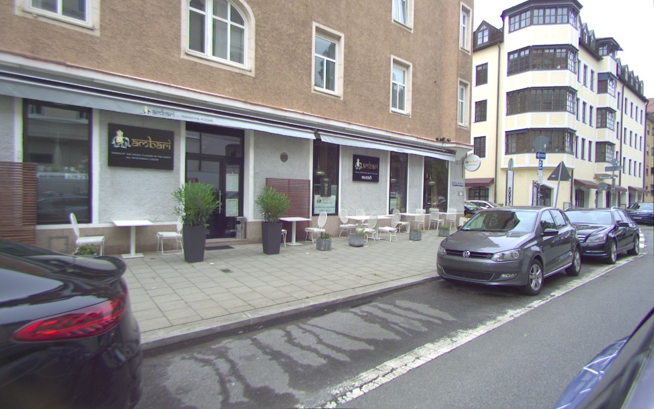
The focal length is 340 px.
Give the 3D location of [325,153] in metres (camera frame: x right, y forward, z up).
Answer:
(0.11, 12.17, 1.64)

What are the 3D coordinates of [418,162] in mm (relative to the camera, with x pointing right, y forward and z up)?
(4069, 14406, 1583)

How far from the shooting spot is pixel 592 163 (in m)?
31.4

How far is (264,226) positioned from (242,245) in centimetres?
120

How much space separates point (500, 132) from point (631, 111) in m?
23.9

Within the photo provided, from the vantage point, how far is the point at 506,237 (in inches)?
221

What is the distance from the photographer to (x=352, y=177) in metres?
12.0

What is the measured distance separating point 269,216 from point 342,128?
4.91 metres

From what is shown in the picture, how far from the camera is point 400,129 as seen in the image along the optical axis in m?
13.6

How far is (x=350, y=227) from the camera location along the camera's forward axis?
11.3 metres

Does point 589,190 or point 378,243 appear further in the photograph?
point 589,190

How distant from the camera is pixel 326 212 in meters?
11.4

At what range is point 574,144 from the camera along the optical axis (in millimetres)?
27686

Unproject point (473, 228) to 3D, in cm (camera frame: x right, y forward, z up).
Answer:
(299, 670, -53)

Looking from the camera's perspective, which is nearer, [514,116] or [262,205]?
[262,205]

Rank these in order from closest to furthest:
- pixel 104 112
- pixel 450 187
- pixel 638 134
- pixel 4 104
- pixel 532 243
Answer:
pixel 532 243 < pixel 4 104 < pixel 104 112 < pixel 450 187 < pixel 638 134

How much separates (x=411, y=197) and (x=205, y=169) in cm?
866

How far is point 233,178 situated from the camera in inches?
382

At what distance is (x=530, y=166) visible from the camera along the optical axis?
27.3 m

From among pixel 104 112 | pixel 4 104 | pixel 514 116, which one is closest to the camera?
pixel 4 104

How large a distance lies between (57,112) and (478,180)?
2971 cm

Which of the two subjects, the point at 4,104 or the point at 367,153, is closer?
the point at 4,104

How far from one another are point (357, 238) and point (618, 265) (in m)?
6.29
